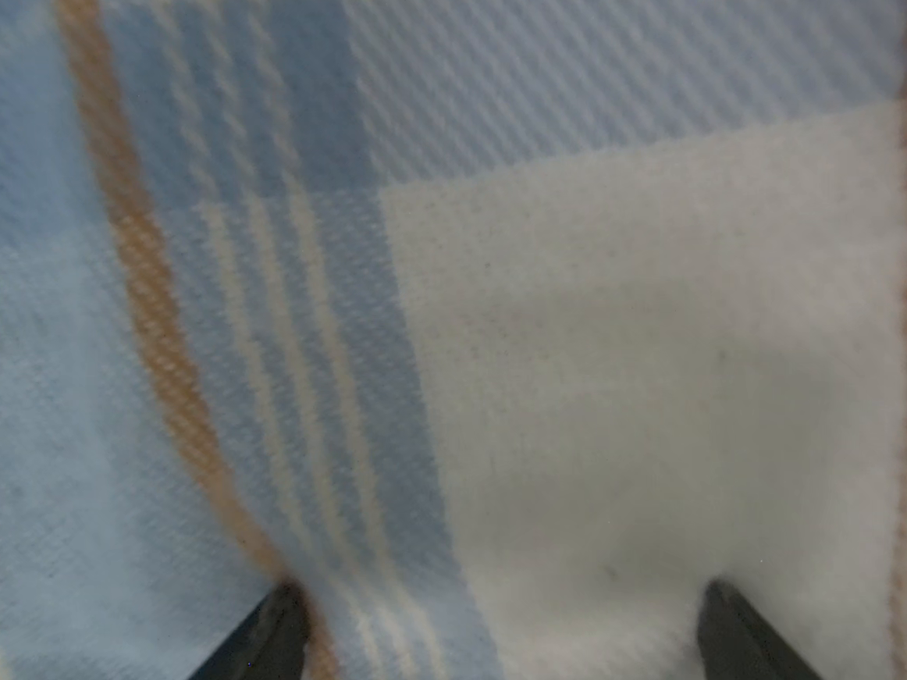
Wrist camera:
Q1. If I wanted my jaws lined up with the blanket seen at (x=571, y=254), how far would I slide sideways? Measure in mm.
A1. Approximately 10 mm to the right.

Q2. The blanket seen at (x=571, y=254): how far above or below the gripper axis, as the wrist camera sees it? Measure in mm.
A2. 62 mm up.

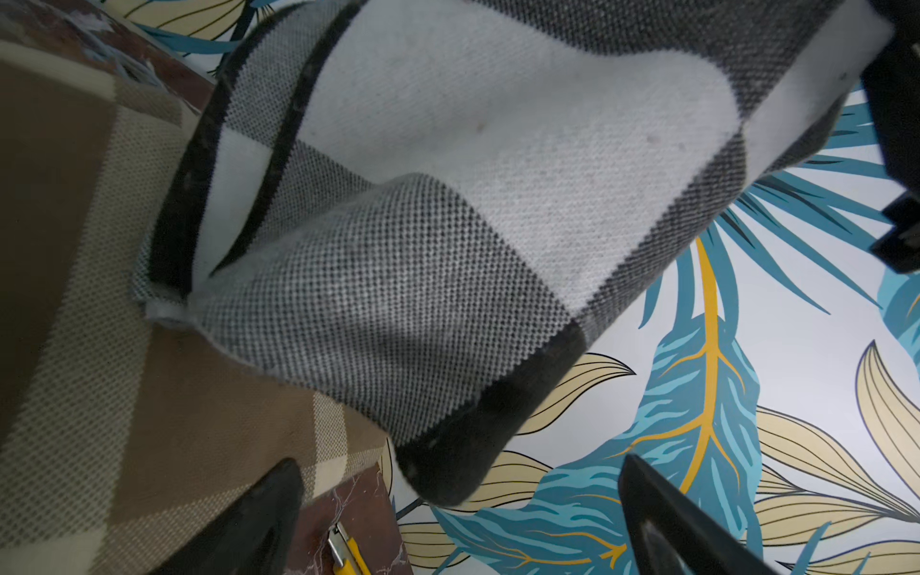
Q3. If I wanted my jaws lined up with the yellow utility knife seen at (x=348, y=553), how far would I slide sideways? Measure in mm.
A3. Approximately 104 mm to the left.

Q4. The yellow utility knife seen at (x=348, y=553): how far above or below the gripper axis, as the wrist camera sees it? Measure in mm.
A4. 259 mm down.

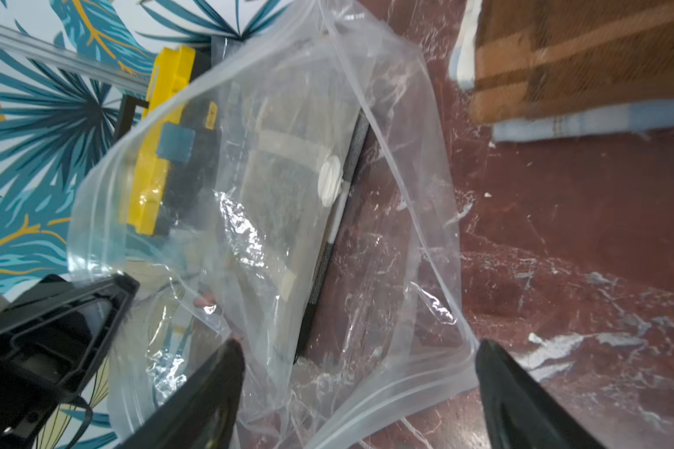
Q5. If I wanted my jaws lined up with the brown plaid blanket seen at (x=624, y=30), how far would I slide sideways? Measure in mm.
A5. Approximately 135 mm to the right.

Q6. The brown plaid blanket seen at (x=624, y=30): how far above or below the gripper axis, as the wrist camera sees it? Measure in mm.
A6. 88 mm up.

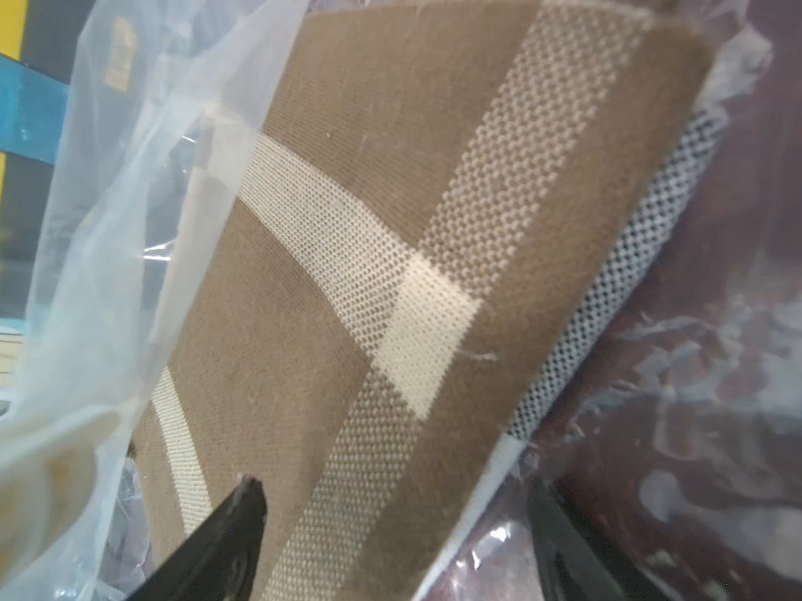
Q7. If I wanted my jaws lined up with the blanket seen at (x=390, y=252), how far would I slide sideways? Measure in mm.
A7. Approximately 2 mm to the left.

Q8. The blanket seen at (x=390, y=252): how far above or below the gripper axis, as the wrist camera sees it? Measure in mm.
A8. 55 mm up.

